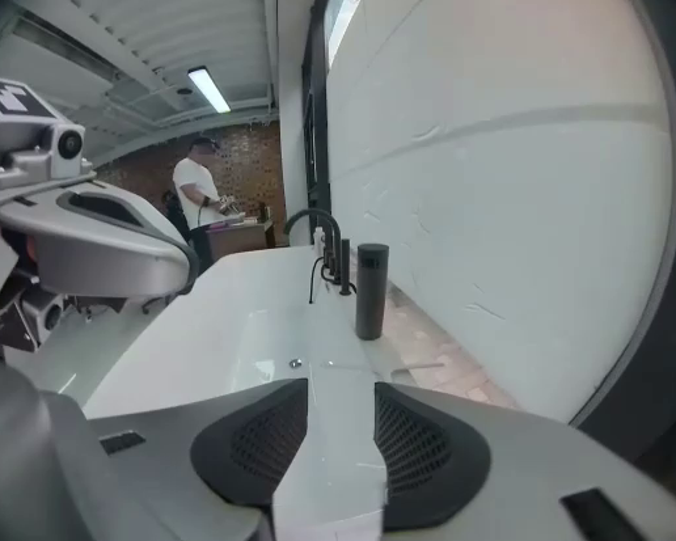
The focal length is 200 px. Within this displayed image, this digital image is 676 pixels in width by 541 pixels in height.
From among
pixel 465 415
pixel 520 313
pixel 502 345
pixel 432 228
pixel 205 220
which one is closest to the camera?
pixel 465 415

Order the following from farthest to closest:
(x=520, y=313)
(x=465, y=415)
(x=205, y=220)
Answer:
(x=205, y=220), (x=520, y=313), (x=465, y=415)

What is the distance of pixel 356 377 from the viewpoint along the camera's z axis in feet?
1.19

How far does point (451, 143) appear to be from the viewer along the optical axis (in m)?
0.32

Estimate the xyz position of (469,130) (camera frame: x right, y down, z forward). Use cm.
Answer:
(22.3, -24.9, 26.6)

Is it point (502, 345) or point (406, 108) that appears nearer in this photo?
point (502, 345)

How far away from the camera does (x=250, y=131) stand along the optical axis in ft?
9.21

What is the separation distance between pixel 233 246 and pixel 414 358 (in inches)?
60.05

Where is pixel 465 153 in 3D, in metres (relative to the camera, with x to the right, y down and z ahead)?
(0.222, -0.212, 0.288)

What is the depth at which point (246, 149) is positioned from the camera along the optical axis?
288.0cm

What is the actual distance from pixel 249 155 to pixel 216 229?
7.301ft

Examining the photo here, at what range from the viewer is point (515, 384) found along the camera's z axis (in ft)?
0.70

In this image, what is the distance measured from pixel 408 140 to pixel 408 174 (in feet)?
0.29

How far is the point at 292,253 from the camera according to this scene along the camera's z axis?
1.39 metres

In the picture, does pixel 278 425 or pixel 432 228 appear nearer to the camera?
pixel 278 425

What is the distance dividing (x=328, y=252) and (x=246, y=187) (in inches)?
113.45

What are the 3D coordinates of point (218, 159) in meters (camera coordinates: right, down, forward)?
(-1.979, -1.863, 2.818)

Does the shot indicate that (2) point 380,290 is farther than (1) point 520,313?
Yes

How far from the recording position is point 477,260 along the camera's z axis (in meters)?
0.30

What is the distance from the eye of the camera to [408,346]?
1.338 ft

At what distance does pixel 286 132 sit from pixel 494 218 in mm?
2540

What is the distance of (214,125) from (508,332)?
4134 millimetres

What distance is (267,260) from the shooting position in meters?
1.36
